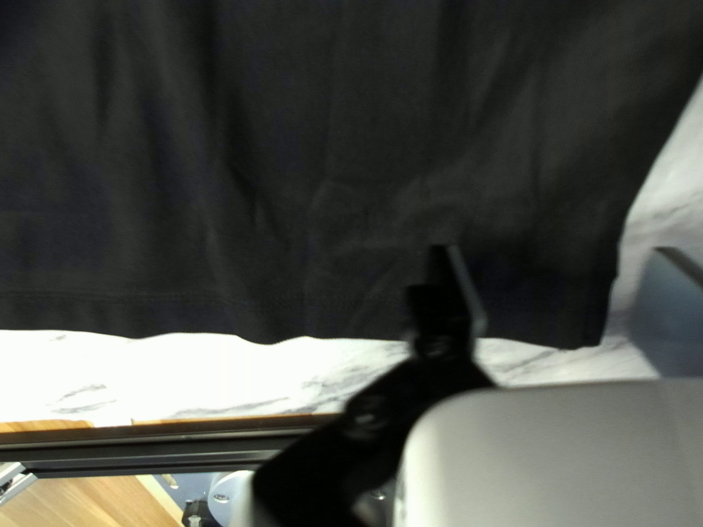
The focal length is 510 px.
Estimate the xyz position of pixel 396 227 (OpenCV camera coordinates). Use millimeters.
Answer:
(15, -12, 179)

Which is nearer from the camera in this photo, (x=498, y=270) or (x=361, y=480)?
(x=361, y=480)

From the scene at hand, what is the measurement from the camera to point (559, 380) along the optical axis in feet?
0.772

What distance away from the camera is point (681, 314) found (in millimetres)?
136

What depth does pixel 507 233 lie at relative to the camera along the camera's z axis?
175mm

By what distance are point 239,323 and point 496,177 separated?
0.113 metres

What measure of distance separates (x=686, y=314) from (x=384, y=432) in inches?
3.49

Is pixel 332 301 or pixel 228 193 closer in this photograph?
pixel 228 193

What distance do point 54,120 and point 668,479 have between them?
0.178 meters

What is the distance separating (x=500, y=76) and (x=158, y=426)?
244 millimetres

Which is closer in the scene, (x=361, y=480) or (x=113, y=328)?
(x=361, y=480)

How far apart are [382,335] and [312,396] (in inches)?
2.42

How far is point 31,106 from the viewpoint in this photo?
0.156 meters

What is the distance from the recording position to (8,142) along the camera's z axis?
0.539 ft

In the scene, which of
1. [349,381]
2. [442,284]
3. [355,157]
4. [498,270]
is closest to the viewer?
[442,284]

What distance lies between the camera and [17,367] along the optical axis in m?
0.249

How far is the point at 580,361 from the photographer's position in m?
0.226

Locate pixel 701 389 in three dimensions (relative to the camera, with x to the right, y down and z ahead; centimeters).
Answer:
(5.4, 1.9, 8.0)

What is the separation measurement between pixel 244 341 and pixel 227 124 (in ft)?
0.348

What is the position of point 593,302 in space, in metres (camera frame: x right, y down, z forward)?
(0.090, 0.015, 0.194)

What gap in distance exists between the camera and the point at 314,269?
0.189 m

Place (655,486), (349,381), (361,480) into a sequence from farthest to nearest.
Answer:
(349,381), (361,480), (655,486)

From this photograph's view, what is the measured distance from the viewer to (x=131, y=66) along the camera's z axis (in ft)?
0.480
